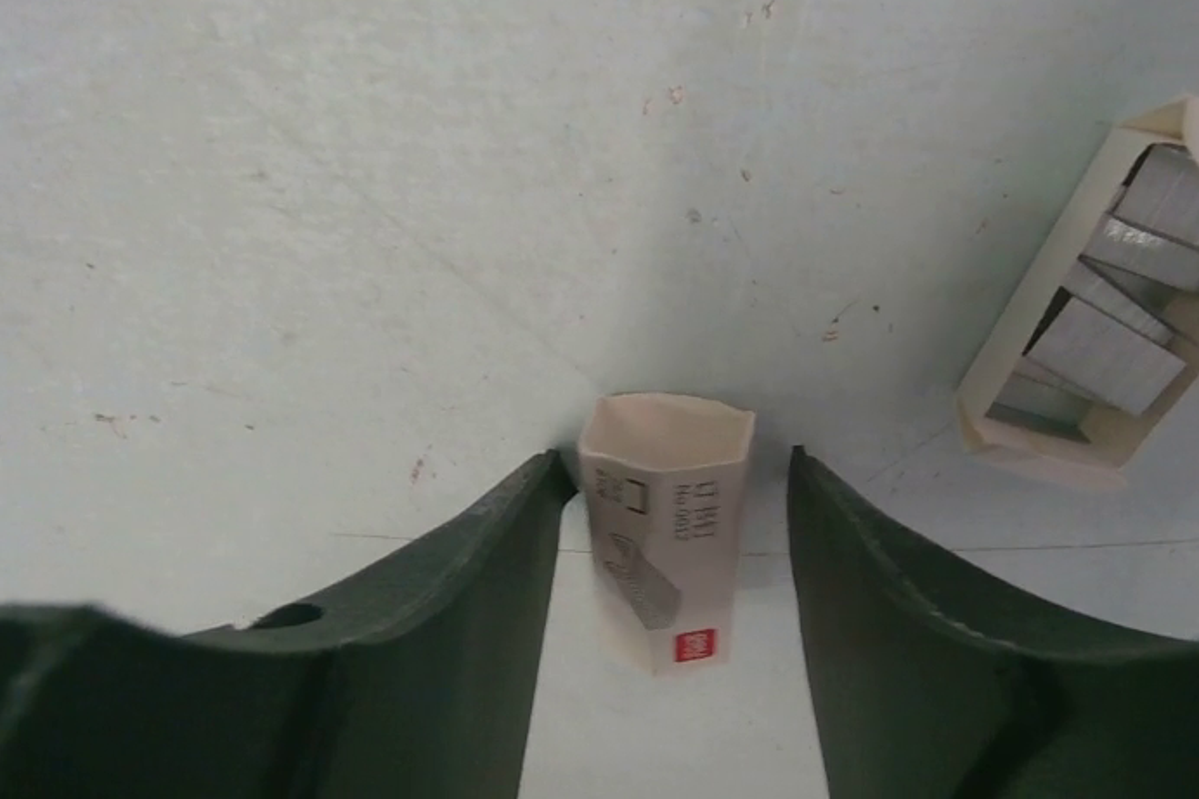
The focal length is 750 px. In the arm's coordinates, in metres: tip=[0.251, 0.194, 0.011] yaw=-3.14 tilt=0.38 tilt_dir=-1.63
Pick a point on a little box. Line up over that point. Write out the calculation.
Little box: pixel (664, 548)
Going straight down, the gripper lands at: (670, 467)
Offset right in the picture ≈ -0.002 m
Offset up in the picture ≈ -0.003 m
Picture right, in the arm's axes = (cos(yaw), sin(yaw)) = (cos(-3.14), sin(-3.14)) = (-1.000, -0.002)
Picture up, in the arm's axes = (-sin(yaw), cos(yaw)) = (0.002, -1.000)
Move = offset right × picture right + offset up × picture up = -0.002 × (-1.000, -0.002) + (-0.003) × (0.002, -1.000) = (0.002, 0.003) m
New position = tip + move = (0.251, 0.194) + (0.002, 0.003) = (0.253, 0.197) m
Distance to move = √(0.002² + 0.003²) = 0.004 m
Lined up before moving (within 0.02 m)? 0.004 < 0.02, so yes
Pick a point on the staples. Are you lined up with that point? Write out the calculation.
Staples: pixel (1134, 352)
Going straight down, the gripper lands at: (670, 467)
Offset right in the picture ≈ 0.078 m
Offset up in the picture ≈ 0.031 m
Picture right, in the arm's axes = (cos(yaw), sin(yaw)) = (cos(-3.14), sin(-3.14)) = (-1.000, -0.002)
Picture up, in the arm's axes = (-sin(yaw), cos(yaw)) = (0.002, -1.000)
Move = offset right × picture right + offset up × picture up = 0.078 × (-1.000, -0.002) + 0.031 × (0.002, -1.000) = (-0.078, -0.031) m
New position = tip + move = (0.251, 0.194) + (-0.078, -0.031) = (0.173, 0.163) m
Distance to move = √((-0.078)² + (-0.031)²) = 0.084 m
Lined up (within 0.02 m)? 0.084 ≥ 0.02, so no
